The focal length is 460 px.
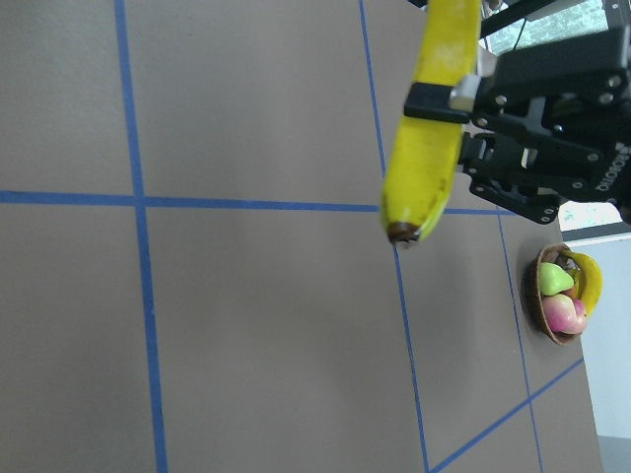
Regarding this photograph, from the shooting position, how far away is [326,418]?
1.777 feet

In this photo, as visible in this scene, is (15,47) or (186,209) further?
(186,209)

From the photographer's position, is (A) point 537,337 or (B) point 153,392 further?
(A) point 537,337

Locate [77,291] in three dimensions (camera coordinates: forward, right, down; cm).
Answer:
(37.2, -19.4, 4.3)

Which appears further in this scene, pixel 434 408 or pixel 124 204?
pixel 434 408

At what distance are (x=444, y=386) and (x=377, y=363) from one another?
173 millimetres

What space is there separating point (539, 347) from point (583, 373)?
29.0 cm

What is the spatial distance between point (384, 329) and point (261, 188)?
27.0cm

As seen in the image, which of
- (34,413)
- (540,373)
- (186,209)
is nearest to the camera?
(34,413)

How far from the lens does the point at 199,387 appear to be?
1.425 feet

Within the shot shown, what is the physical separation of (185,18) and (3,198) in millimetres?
269

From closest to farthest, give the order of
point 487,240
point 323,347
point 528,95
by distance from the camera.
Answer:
point 528,95, point 323,347, point 487,240

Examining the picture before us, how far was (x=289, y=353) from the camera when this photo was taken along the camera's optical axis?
51.7 centimetres

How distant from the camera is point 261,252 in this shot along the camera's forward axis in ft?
1.68

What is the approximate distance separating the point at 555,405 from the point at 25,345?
42.27 inches

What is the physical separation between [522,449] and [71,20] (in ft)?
3.24

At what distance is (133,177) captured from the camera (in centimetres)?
42.1

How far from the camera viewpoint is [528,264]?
1.05m

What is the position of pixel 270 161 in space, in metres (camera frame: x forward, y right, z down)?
(0.543, -0.053, -0.092)

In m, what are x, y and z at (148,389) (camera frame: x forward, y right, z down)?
(0.400, -0.146, 0.132)

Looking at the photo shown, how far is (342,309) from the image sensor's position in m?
0.59

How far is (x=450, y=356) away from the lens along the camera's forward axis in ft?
2.48

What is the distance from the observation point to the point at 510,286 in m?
0.96
